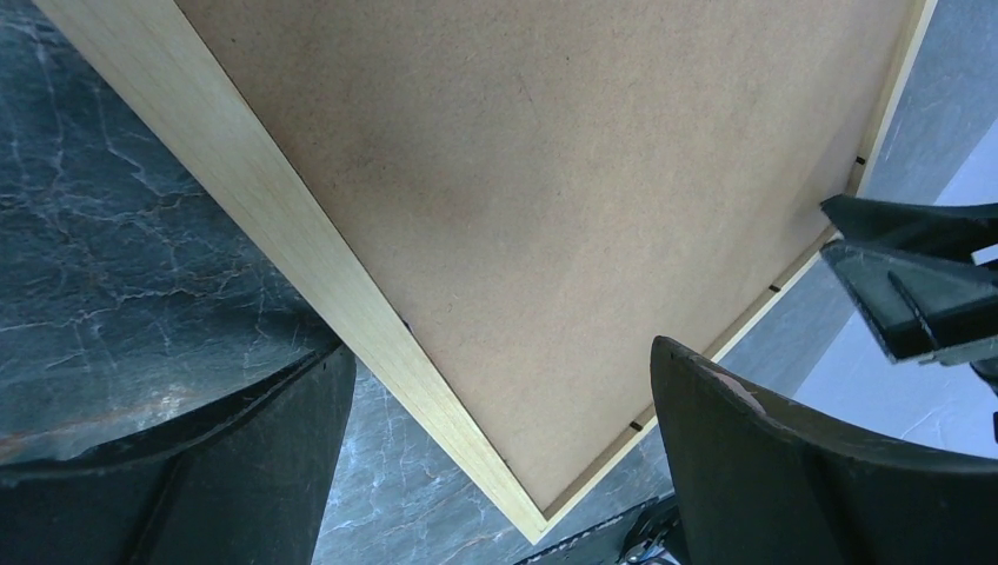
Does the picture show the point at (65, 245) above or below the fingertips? Above.
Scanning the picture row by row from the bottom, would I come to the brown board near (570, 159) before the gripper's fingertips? No.
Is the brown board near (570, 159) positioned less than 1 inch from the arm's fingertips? No.
